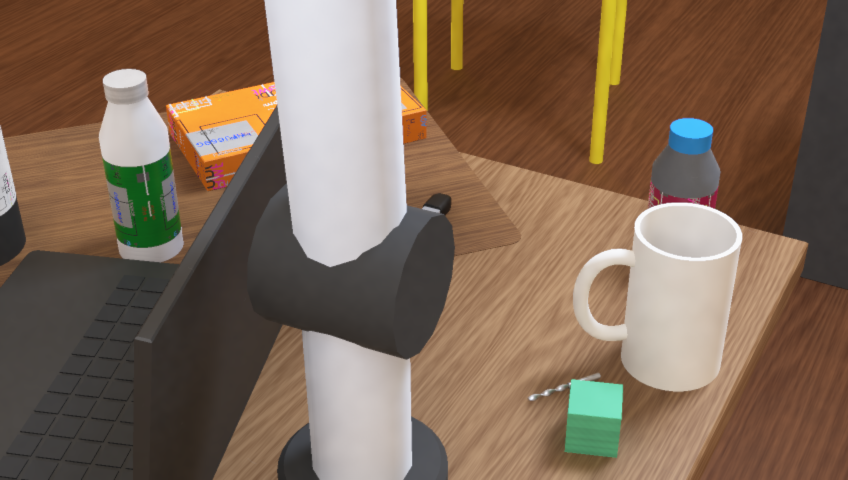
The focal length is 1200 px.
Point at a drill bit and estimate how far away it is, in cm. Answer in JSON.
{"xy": [563, 387], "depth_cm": 78.4}
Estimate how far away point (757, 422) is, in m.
1.86
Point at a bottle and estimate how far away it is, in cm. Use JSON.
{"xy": [139, 171], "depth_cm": 86.4}
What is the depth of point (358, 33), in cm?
50.4
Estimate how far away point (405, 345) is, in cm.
59.0
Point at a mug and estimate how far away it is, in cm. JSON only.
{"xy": [671, 295], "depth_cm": 74.4}
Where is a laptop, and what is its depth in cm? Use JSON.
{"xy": [177, 348], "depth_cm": 56.2}
